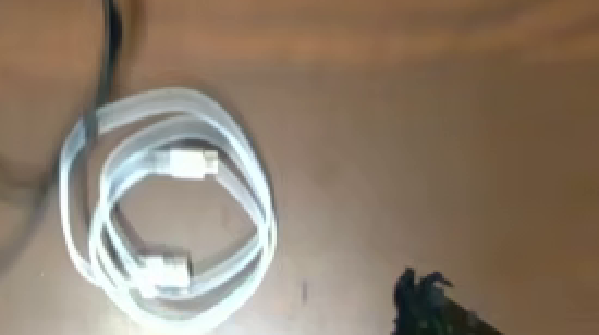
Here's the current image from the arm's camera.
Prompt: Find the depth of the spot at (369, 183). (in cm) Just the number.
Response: 35.6

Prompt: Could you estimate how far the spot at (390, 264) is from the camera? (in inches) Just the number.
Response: 14.2

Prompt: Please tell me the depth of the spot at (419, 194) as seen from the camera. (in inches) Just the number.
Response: 14.0

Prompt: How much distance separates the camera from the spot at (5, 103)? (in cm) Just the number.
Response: 35.8

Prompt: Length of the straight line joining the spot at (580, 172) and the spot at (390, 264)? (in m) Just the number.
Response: 0.093

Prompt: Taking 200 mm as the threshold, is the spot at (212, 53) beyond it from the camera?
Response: Yes.

